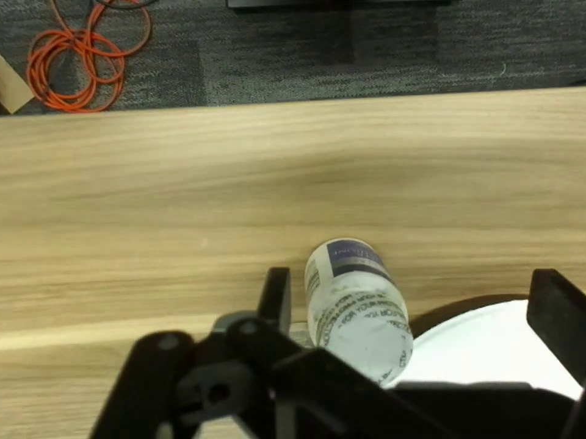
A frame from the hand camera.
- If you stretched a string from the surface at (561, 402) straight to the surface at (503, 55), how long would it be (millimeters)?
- It comes to 1432 mm.
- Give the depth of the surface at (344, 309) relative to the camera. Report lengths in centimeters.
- 17.7 cm, roughly.
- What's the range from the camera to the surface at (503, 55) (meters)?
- About 1.291 m.
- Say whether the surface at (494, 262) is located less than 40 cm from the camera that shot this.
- Yep.
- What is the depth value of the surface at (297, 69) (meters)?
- Maybe 1.303 m.
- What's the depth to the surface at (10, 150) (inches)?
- The depth is 9.7 in.
